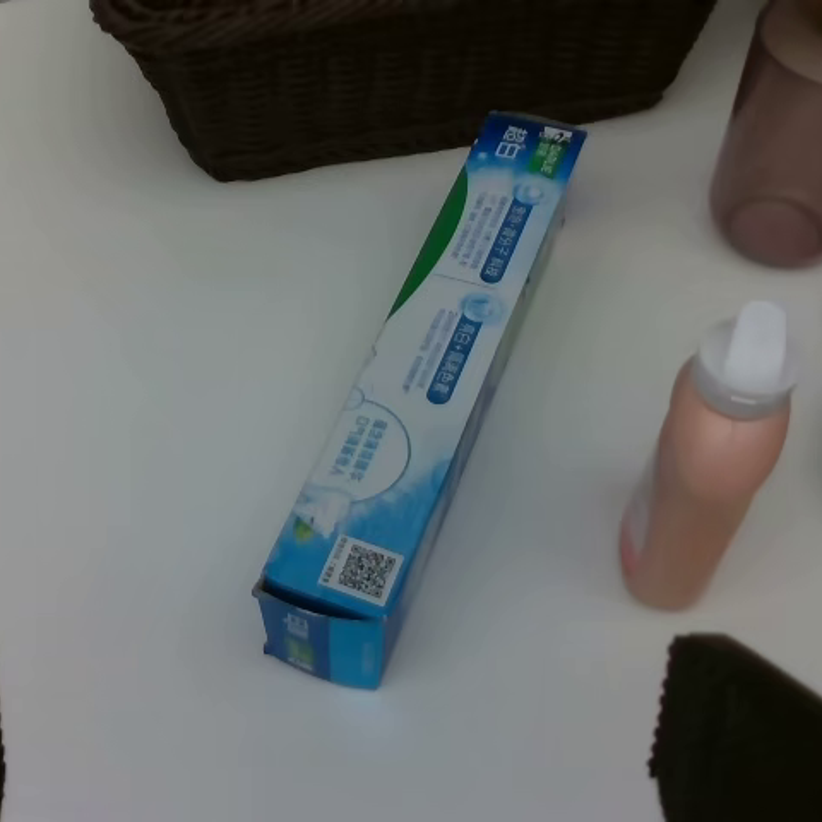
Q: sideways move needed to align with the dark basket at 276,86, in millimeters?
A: 13 mm left
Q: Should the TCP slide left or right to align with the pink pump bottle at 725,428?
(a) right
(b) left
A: (a)
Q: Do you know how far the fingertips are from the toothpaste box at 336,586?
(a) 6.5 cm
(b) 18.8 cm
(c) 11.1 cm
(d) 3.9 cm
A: (b)
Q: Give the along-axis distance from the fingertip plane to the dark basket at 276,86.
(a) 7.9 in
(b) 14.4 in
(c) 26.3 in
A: (b)
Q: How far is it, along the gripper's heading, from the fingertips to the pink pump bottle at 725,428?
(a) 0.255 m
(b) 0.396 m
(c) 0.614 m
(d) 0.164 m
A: (d)
